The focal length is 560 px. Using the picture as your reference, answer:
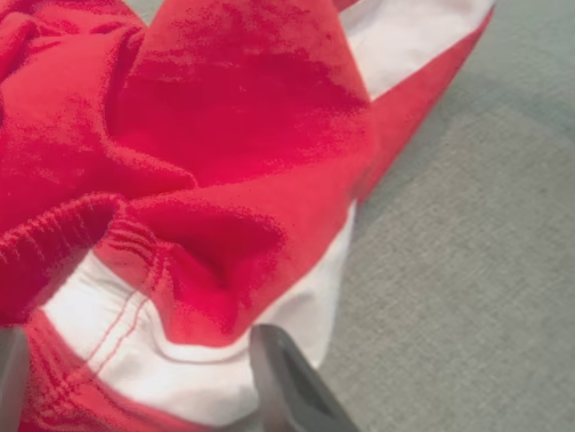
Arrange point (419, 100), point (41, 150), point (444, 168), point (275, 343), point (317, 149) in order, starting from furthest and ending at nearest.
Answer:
1. point (444, 168)
2. point (419, 100)
3. point (317, 149)
4. point (41, 150)
5. point (275, 343)

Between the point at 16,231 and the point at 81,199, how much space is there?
0.055 ft

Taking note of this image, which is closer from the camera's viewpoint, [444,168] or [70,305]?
[70,305]

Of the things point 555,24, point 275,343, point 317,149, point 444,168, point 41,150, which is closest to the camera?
point 275,343

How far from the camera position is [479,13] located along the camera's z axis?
19.7 centimetres

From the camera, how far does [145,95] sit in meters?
0.147

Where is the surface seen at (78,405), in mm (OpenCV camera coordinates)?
(-41, 37, 103)

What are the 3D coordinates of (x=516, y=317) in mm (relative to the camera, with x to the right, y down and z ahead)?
(70, 33, 194)

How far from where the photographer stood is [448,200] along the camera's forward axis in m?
0.230

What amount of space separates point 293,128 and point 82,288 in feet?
0.247

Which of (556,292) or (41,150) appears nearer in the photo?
(41,150)

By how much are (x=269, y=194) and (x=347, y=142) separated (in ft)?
0.106

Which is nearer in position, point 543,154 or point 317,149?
point 317,149

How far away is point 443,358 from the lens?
17.3 centimetres

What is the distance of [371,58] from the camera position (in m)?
0.184

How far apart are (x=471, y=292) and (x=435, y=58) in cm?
7.3

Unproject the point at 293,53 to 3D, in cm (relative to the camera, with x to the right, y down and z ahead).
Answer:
(0.1, -4.1, 15.6)

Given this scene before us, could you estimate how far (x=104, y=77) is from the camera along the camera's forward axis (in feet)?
0.465

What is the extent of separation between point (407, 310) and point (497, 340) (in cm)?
2.8

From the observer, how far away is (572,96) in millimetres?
331

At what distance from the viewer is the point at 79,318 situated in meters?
0.108

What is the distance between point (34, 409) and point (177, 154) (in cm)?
7.5

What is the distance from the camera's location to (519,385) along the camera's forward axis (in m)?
0.174
